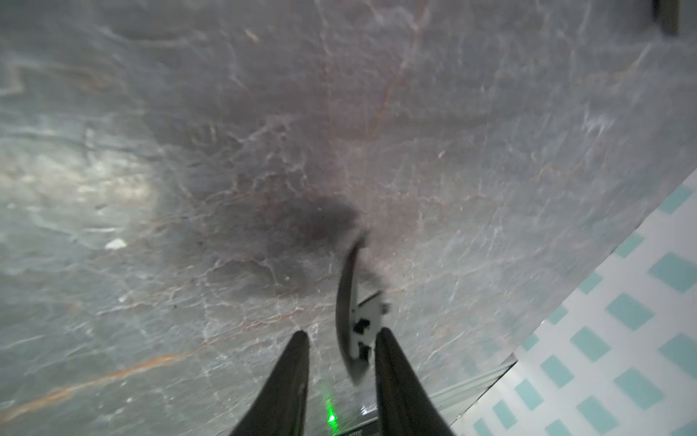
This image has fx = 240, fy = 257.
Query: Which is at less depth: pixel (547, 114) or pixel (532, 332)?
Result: pixel (547, 114)
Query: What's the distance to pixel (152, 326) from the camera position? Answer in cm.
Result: 8.8
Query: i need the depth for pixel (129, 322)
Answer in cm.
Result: 8.3
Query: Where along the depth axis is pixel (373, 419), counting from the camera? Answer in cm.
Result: 24.8
